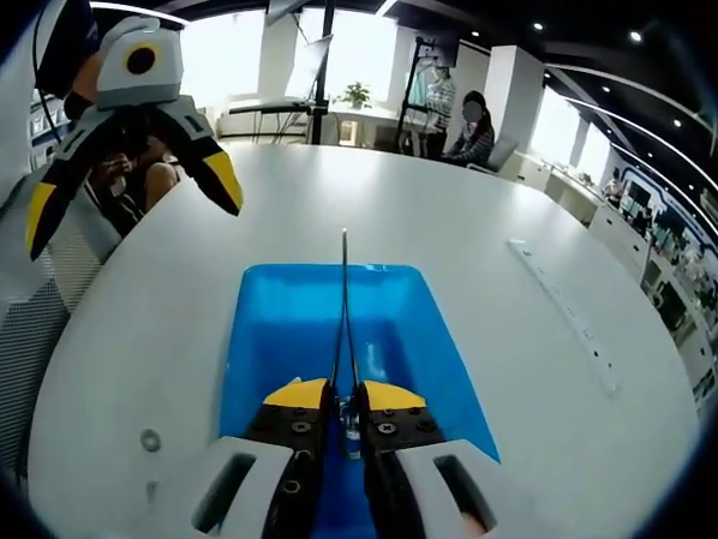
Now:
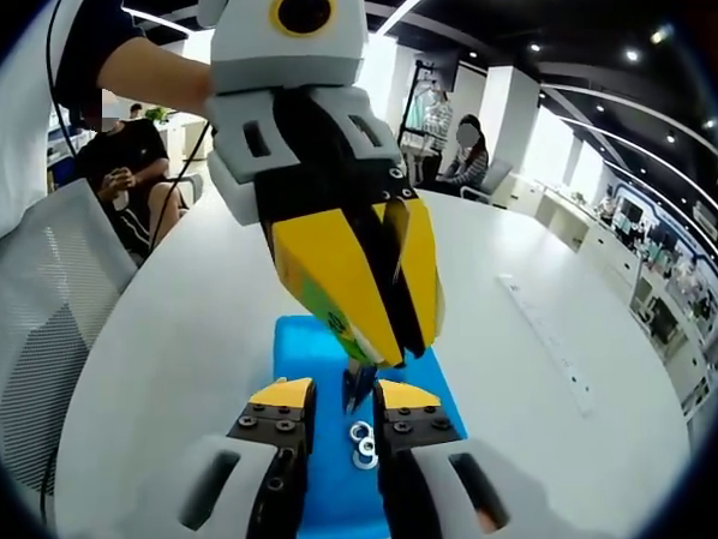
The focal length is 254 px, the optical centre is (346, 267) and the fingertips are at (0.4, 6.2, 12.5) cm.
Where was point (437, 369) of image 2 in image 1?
[443, 328]
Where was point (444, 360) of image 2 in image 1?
[451, 320]
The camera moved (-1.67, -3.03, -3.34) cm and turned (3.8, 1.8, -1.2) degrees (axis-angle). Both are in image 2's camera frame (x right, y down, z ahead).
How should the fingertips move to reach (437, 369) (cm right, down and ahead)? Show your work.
Same point in image 1: (443, 328)
Lens distortion: too large to triangulate
Depth by eye: about 17.2 cm
Right of the camera: about 6.9 cm
Down from the camera: about 7.6 cm
From the fingertips = (right, down, depth) - fingertips = (6.9, 7.6, 17.2) - (0.4, 6.2, 12.5) = (6.5, 1.4, 4.7) cm
Would the fingertips close on that exact spot? no
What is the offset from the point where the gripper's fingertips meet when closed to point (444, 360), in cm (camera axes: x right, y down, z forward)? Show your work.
Same point in image 1: (451, 320)
Lens distortion: too large to triangulate
Depth by eye: about 24.1 cm
Right of the camera: about 10.4 cm
Down from the camera: about 9.8 cm
From the fingertips = (right, down, depth) - fingertips = (10.4, 9.8, 24.1) - (0.4, 6.2, 12.5) = (10.0, 3.6, 11.6) cm
Would the fingertips close on that exact spot? no
